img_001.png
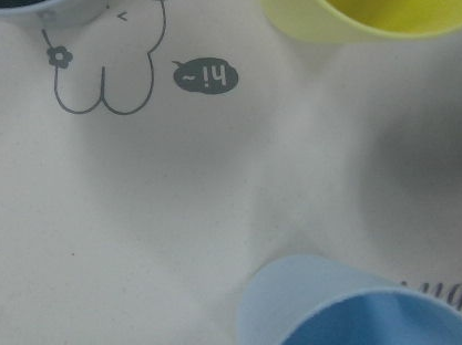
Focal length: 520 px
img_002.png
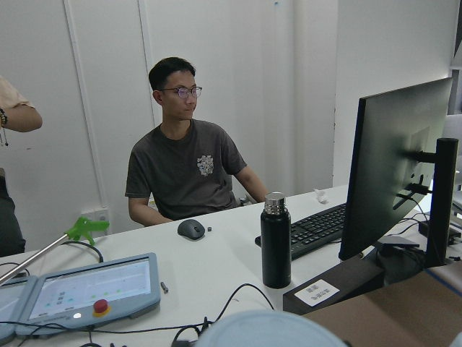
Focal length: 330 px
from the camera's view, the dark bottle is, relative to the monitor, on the left.
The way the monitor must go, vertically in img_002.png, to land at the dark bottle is down.
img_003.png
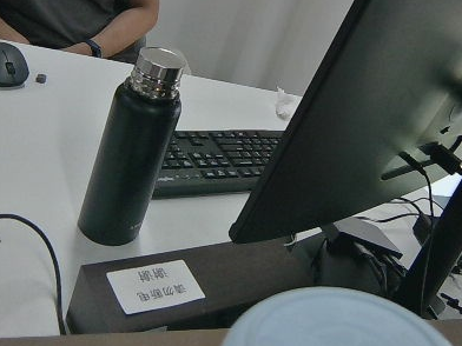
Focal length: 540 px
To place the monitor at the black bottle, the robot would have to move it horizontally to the left in the image.
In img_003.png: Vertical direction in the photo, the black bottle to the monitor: up.
